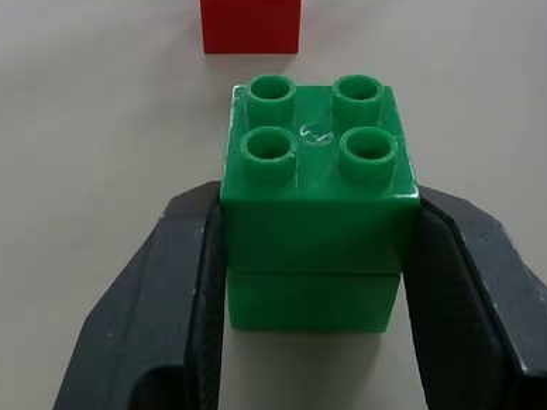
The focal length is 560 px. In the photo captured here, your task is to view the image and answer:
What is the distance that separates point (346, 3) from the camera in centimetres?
20.6

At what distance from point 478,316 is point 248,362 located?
0.050 metres

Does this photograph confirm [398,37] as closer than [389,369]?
No

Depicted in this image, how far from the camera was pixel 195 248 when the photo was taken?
0.245 ft

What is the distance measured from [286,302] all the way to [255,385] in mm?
17

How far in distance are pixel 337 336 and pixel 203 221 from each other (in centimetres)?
4.0

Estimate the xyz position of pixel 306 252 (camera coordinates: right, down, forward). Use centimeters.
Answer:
(0.6, 0.8, 9.8)

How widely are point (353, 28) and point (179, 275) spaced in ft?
0.487

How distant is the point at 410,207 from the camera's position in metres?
0.088

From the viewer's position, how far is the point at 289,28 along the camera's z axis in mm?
182

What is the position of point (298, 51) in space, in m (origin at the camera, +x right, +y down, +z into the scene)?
(0.008, -0.052, 0.186)

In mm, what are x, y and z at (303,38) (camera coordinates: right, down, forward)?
(11, -58, 191)

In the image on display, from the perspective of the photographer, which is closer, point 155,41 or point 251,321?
point 251,321

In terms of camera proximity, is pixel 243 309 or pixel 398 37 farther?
pixel 398 37

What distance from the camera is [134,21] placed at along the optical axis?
19.9 centimetres

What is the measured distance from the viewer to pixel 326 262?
0.101 m

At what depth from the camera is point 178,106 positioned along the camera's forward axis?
0.166m

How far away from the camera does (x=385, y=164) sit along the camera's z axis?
0.086 metres

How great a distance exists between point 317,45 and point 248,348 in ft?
0.386

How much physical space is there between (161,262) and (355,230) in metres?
0.035

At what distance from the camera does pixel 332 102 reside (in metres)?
0.103
